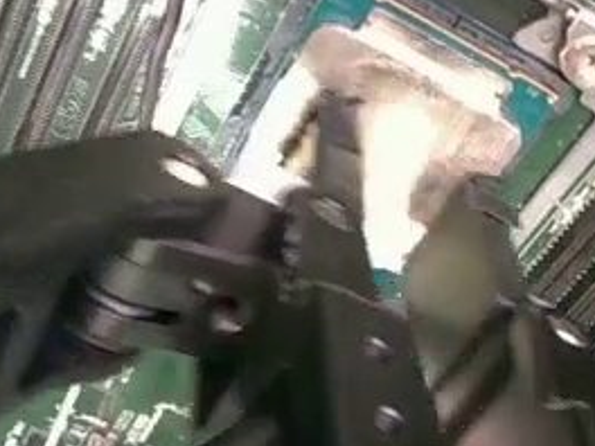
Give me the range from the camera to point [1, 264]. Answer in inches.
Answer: 3.2 inches.
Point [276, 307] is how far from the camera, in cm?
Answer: 10.1 centimeters.
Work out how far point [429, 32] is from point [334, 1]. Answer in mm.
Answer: 17 millimeters.
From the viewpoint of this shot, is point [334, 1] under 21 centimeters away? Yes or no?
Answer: Yes.
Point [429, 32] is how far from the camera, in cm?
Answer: 15.2 centimeters.
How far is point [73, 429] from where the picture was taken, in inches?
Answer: 8.5 inches.
